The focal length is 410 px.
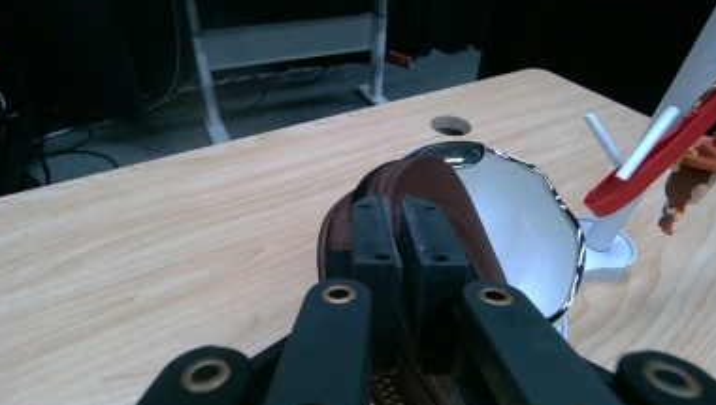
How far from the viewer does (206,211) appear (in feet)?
1.209

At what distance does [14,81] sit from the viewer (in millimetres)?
1540

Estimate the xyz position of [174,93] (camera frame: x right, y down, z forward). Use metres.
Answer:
(-0.856, -0.509, 1.893)

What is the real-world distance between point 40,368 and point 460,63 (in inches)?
103.32

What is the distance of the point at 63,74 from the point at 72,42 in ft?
0.570

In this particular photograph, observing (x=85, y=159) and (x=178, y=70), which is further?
(x=178, y=70)

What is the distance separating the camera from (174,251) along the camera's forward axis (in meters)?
0.330

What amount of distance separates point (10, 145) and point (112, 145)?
1.060 ft

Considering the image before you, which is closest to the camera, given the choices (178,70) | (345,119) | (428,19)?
(345,119)

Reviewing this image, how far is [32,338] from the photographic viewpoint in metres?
0.266

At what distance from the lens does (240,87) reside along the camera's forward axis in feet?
6.845

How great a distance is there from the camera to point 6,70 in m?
1.519

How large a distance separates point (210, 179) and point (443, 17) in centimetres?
242.9

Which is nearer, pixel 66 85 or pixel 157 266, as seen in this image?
pixel 157 266

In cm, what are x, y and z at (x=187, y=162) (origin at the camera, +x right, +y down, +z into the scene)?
(-17.9, -4.1, 42.5)

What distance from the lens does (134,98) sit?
4.596 feet

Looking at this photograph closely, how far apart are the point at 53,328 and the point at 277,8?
1691 millimetres

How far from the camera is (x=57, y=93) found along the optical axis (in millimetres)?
1541

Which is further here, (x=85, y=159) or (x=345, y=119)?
(x=85, y=159)

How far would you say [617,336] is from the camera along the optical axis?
0.285 m

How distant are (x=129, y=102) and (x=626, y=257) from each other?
1539 mm

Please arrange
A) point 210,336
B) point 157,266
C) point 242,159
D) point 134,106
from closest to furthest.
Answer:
point 210,336 → point 157,266 → point 242,159 → point 134,106

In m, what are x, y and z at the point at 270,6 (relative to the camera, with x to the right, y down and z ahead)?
(-0.362, -0.808, 1.686)
